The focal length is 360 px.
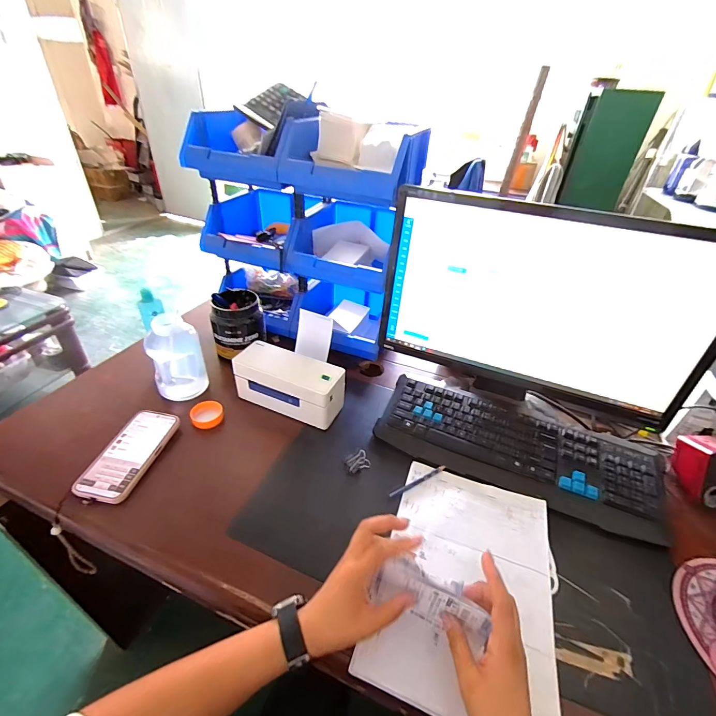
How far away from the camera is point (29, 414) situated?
0.66 meters

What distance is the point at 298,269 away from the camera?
2.631 feet

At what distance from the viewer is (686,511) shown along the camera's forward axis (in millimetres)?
568

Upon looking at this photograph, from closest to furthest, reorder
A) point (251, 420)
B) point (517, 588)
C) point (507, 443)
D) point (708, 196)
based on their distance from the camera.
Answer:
point (517, 588) < point (507, 443) < point (251, 420) < point (708, 196)

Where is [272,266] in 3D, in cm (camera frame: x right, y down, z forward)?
(-18.0, -19.5, 76.5)

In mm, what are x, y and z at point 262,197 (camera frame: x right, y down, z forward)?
(-254, -426, 959)

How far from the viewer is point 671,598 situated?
1.548 ft

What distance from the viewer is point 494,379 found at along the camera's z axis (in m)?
0.77

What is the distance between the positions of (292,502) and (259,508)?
0.164ft

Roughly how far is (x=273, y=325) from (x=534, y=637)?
0.74m

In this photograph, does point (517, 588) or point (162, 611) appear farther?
point (162, 611)

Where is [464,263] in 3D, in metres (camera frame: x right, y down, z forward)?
(0.188, -0.167, 0.635)

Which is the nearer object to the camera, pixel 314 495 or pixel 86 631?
pixel 314 495

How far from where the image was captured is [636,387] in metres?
0.60

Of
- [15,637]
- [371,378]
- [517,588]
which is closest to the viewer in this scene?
[517,588]

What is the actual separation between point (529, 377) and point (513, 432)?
11.1 centimetres

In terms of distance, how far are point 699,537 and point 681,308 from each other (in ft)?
1.12

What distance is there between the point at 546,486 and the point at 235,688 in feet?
1.62

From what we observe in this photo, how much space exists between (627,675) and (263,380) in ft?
2.10

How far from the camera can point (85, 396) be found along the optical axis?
0.72m

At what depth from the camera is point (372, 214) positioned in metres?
0.88

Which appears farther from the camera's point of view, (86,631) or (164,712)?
(86,631)

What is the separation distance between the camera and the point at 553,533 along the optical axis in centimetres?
53.1
